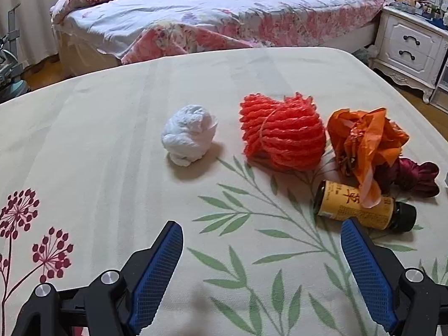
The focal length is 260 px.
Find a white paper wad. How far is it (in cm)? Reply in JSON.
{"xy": [189, 134], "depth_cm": 18.3}
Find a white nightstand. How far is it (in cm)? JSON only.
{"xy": [414, 44], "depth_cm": 142.0}
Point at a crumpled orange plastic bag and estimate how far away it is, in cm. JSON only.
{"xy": [367, 141], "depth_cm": 13.4}
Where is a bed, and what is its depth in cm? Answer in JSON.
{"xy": [224, 6], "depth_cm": 65.5}
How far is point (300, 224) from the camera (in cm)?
16.5
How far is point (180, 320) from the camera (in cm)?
11.5
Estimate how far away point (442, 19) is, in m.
1.291
